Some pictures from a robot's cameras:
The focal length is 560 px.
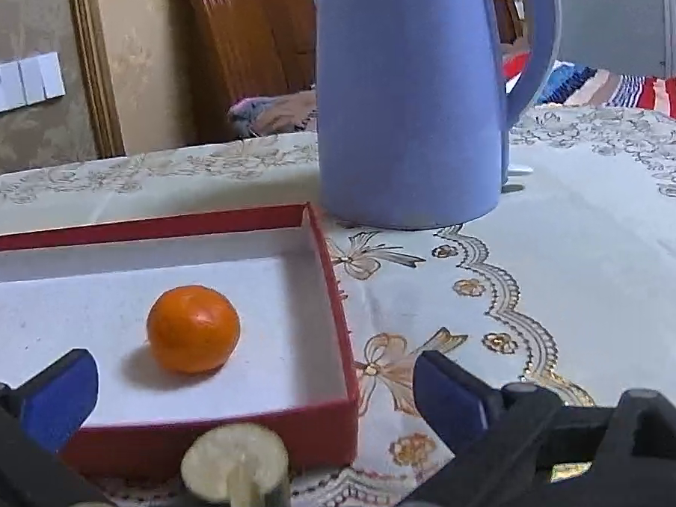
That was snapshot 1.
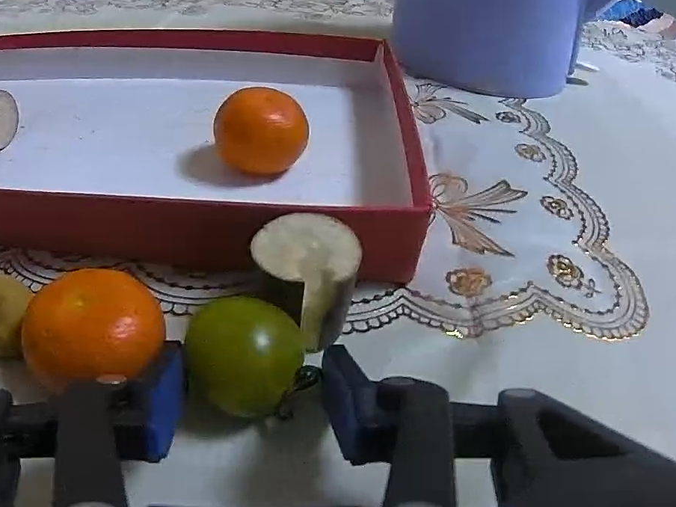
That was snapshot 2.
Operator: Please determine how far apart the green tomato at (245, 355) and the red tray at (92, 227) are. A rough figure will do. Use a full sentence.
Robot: The distance of the green tomato at (245, 355) from the red tray at (92, 227) is about 4 inches.
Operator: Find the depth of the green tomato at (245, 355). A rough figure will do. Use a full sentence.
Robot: The estimated depth of the green tomato at (245, 355) from the camera is 6 inches.
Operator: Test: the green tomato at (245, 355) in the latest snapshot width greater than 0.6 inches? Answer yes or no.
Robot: Yes
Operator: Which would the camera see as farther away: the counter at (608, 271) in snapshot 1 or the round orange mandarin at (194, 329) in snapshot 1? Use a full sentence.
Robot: Between the round orange mandarin at (194, 329) in snapshot 1 and the counter at (608, 271) in snapshot 1, the one that lies farther from the camera is the counter.
